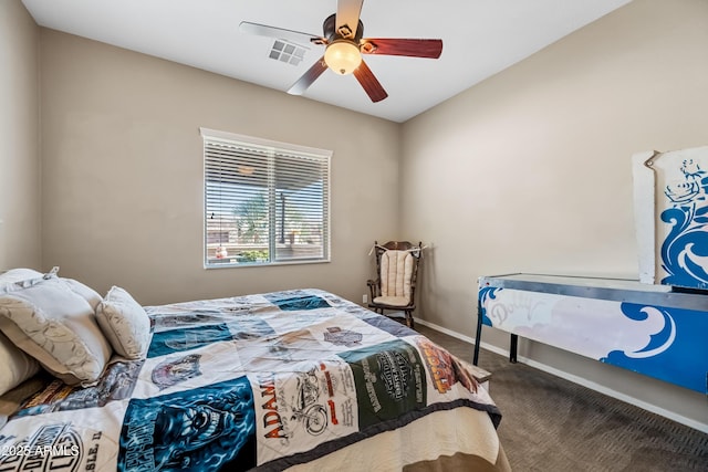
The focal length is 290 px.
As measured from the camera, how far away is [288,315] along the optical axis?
1.96 m

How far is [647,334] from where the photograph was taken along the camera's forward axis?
66.1 inches

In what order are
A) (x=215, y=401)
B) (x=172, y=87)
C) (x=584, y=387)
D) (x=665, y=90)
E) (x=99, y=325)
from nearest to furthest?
(x=215, y=401) < (x=99, y=325) < (x=665, y=90) < (x=584, y=387) < (x=172, y=87)

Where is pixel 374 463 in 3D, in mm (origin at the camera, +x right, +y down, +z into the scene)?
(80, 888, 1117)

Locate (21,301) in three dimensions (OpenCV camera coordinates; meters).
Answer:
(-1.21, 0.24, 1.05)

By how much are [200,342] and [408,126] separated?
3799 millimetres

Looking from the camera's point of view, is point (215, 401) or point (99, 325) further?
point (99, 325)

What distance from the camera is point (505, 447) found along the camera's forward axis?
1.70 metres

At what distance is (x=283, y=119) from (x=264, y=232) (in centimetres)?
135

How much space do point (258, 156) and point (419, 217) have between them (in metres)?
2.21

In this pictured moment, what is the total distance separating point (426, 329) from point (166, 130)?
3711mm

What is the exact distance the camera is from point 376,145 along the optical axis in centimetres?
410

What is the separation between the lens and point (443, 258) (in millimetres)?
3631

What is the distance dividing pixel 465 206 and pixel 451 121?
1.07 m

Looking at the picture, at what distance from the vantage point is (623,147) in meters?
2.16

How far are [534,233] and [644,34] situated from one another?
1610mm

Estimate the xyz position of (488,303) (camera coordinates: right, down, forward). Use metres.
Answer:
(1.19, 0.60, 2.54)

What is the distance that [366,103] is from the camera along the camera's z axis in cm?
365

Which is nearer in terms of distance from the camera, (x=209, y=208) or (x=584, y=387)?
(x=584, y=387)

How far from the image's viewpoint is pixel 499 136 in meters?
2.99

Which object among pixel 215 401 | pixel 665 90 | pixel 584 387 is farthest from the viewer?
pixel 584 387

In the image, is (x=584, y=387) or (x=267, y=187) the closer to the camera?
(x=584, y=387)

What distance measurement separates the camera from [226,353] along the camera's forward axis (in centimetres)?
137
